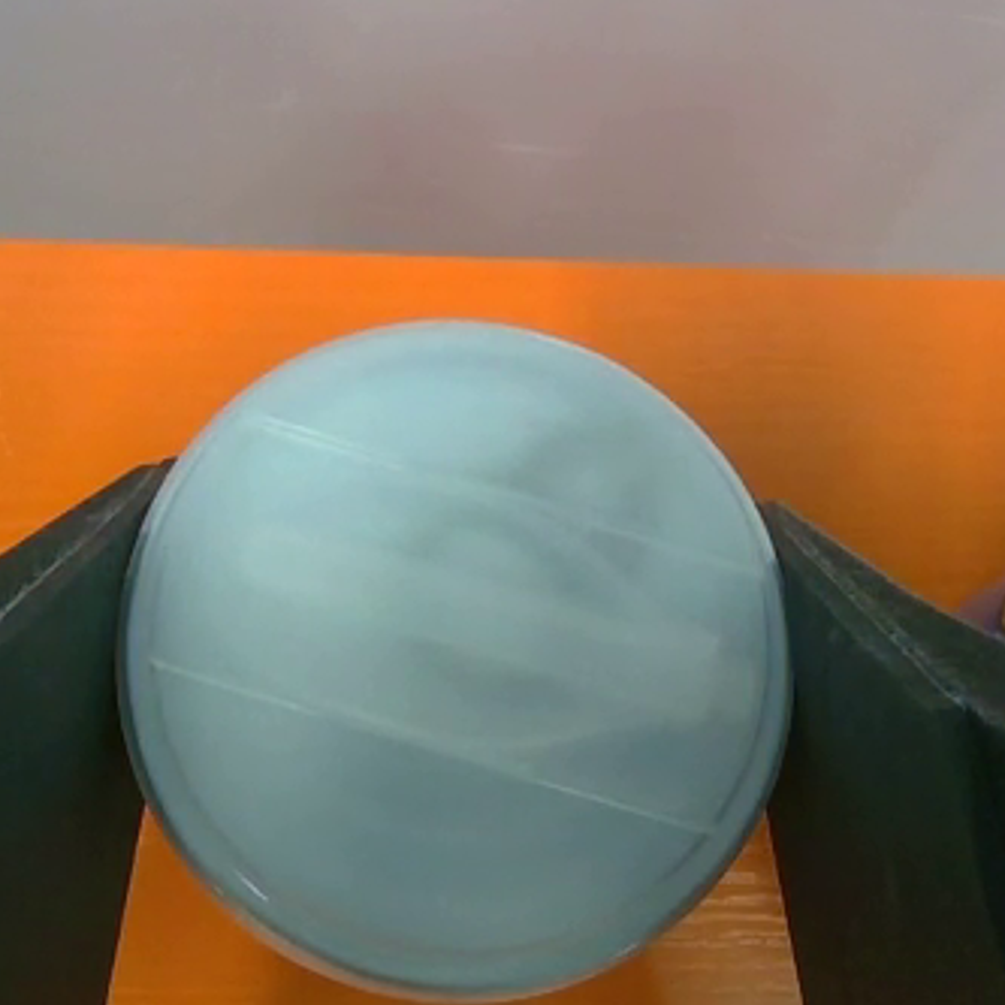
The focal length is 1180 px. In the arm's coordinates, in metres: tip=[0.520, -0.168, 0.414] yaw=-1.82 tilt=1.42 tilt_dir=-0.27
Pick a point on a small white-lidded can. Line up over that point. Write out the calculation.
Small white-lidded can: pixel (454, 656)
Spot straight below the gripper: (465, 510)
Offset right in the image: about -0.004 m
Offset up in the image: about -0.027 m
Image right, in the arm's axes = (cos(yaw), sin(yaw)) = (cos(-1.82), sin(-1.82)) = (-0.247, -0.969)
Image up, in the arm's axes = (-sin(yaw), cos(yaw)) = (0.969, -0.247)
Move = offset right * image right + offset up * image up = -0.004 * (-0.247, -0.969) + (-0.027) * (0.969, -0.247) = (-0.025, 0.011) m
New position = tip + move = (0.520, -0.168) + (-0.025, 0.011) = (0.495, -0.157) m
Distance to move = sqrt((-0.025)^2 + 0.011^2) = 0.027 m
Lined up to begin with (within 0.02 m)? 0.027 >= 0.02, so no
